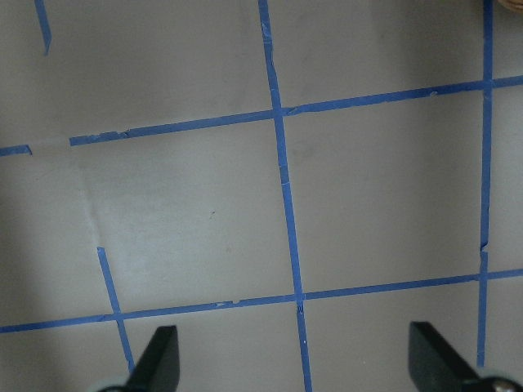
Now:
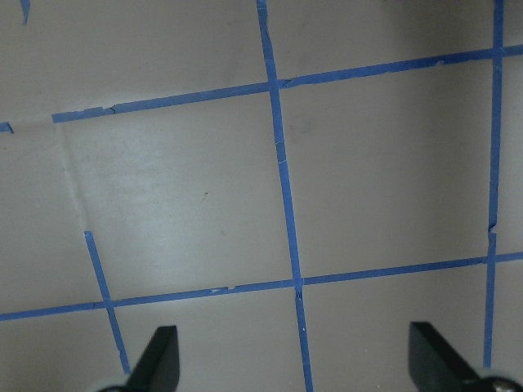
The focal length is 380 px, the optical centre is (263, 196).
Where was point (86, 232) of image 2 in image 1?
[98, 248]
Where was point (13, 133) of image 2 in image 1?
[32, 155]
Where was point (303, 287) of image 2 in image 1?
[304, 301]
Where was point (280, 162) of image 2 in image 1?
[283, 183]
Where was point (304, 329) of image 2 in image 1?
[305, 342]
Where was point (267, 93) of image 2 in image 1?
[272, 120]
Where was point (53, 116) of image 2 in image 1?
[70, 139]
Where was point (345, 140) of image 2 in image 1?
[344, 164]
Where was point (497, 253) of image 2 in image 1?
[488, 271]
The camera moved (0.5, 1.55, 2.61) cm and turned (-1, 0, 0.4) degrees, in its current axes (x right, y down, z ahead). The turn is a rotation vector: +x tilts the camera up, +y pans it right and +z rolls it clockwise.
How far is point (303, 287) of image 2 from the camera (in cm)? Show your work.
Same point in image 1: (304, 301)
Lens distortion: small
Corrected for the turn = (304, 301) rotated by (1, 0, -0.4) degrees = (305, 294)
Disparity in y = 294 - 287 = 7 px, too small to triangulate
Depth by eye: about 47.6 cm
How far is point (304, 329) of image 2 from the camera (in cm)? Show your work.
Same point in image 1: (305, 342)
Lens distortion: small
Corrected for the turn = (305, 342) rotated by (1, 0, -0.4) degrees = (306, 334)
Disparity in y = 334 - 329 = 5 px, too small to triangulate
Depth by eye: about 49.4 cm
